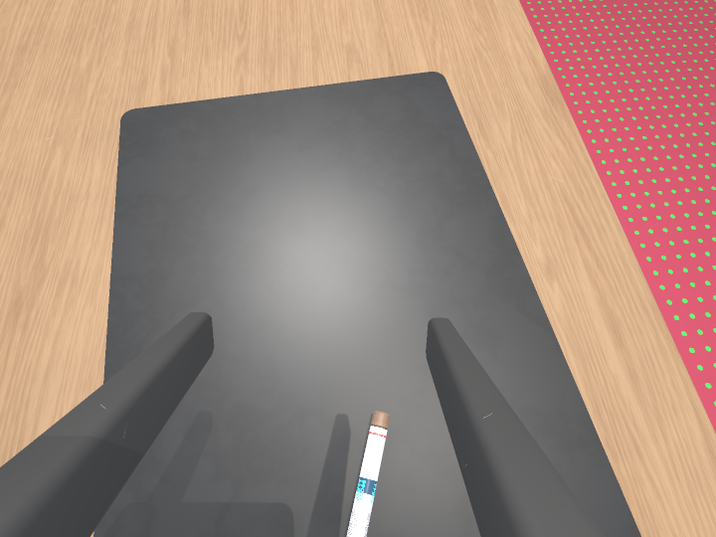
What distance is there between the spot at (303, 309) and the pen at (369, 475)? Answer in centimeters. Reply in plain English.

It's about 10.8 cm.

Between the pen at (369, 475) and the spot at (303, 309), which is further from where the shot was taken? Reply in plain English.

The spot at (303, 309) is further.

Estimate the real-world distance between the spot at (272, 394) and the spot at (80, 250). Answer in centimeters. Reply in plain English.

17.5 cm

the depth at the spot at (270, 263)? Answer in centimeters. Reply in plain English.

The depth is 29.1 cm.

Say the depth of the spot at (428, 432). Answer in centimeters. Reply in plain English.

Maybe 24.4 cm.

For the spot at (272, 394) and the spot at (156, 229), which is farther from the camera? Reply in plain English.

That's the spot at (156, 229).

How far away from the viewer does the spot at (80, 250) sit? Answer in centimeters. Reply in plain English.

I'd estimate 29.3 cm.

